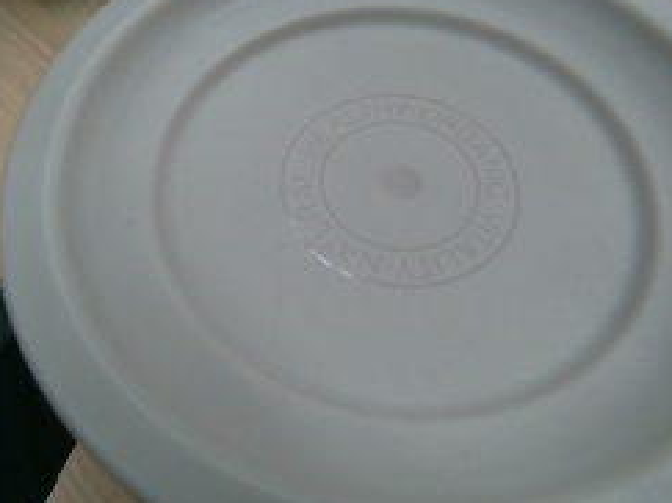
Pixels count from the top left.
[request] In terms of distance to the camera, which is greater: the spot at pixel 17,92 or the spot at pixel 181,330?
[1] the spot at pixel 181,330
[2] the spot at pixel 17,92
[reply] [2]
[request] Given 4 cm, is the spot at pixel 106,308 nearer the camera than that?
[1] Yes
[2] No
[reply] [2]
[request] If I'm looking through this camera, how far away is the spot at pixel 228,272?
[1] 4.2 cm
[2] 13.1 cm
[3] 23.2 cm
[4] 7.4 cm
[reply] [4]
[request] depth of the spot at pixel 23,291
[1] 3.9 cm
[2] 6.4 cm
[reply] [2]
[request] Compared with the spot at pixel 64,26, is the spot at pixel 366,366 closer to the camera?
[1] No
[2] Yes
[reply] [2]
